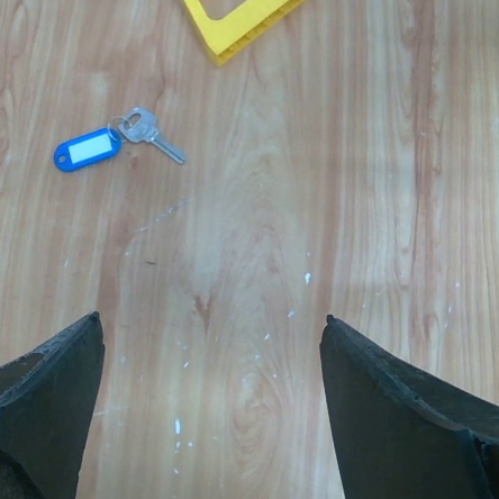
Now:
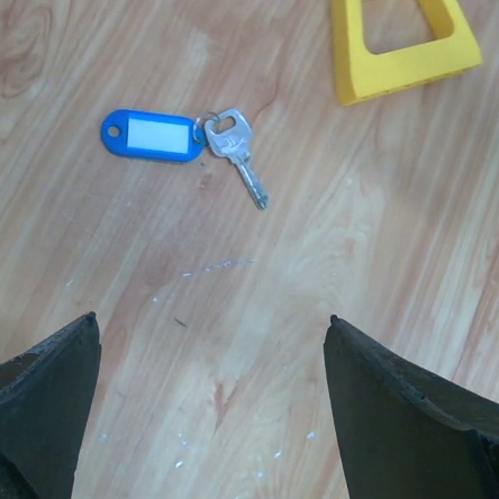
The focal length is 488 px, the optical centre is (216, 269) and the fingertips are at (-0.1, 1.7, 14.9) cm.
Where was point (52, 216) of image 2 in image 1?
[42, 226]
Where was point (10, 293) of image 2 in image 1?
[32, 283]
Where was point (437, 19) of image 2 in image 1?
out of view
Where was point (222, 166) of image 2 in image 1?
[143, 147]
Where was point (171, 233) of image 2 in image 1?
[122, 206]
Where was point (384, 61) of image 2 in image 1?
[232, 18]
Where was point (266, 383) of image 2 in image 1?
[235, 285]
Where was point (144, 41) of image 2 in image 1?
[63, 96]
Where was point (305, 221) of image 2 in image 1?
[220, 158]
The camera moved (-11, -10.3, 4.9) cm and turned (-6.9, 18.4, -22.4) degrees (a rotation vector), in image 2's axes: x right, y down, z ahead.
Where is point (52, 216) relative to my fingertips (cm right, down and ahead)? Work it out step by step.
Same point in image 1: (42, 226)
Lens distortion: small
With the camera's turn undone = (42, 226) rotated by (6.9, -18.4, 22.4) degrees = (-118, 41)
Disparity in y = 41 - 216 = -175 px
Pixels from centre = 41 - 269 = -228 px
Depth = (focal length * move down - pixels from centre * move ahead) / disparity = (488 * (-10.3) - (-228) * 4.9) / (-175) = (-5026.4 - (-1117.2)) / (-175) = -3909.2 / (-175) = 22.3 cm
Right of the camera = (x - centre x) * depth / focal length = (52 - 216) * 22.3 / 488 = -7.5 cm
Down from the camera = (y - centre y) * depth / focal length = (216 - 269) * 22.3 / 488 = -2.4 cm
From the fingertips = (right, down, depth) - fingertips = (-7.5, -2.4, 22.3) - (-0.1, 1.7, 14.9) = (-7.4, -4.1, 7.4) cm
Between the fingers? no
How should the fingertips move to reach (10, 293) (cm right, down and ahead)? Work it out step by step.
Same point in image 1: (32, 283)
Lens distortion: small
With the camera's turn undone = (32, 283) rotated by (6.9, -18.4, 22.4) degrees = (-156, 100)
Disparity in y = 100 - 293 = -193 px
Pixels from centre = 100 - 269 = -169 px
Depth = (focal length * move down - pixels from centre * move ahead) / disparity = (488 * (-10.3) - (-169) * 4.9) / (-193) = (-5026.4 - (-828.1)) / (-193) = -4198.3 / (-193) = 21.8 cm
Right of the camera = (x - centre x) * depth / focal length = (10 - 216) * 21.8 / 488 = -9.2 cm
Down from the camera = (y - centre y) * depth / focal length = (293 - 269) * 21.8 / 488 = 1.1 cm
From the fingertips = (right, down, depth) - fingertips = (-9.2, 1.1, 21.8) - (-0.1, 1.7, 14.9) = (-9.1, -0.6, 6.9) cm
Between the fingers? no
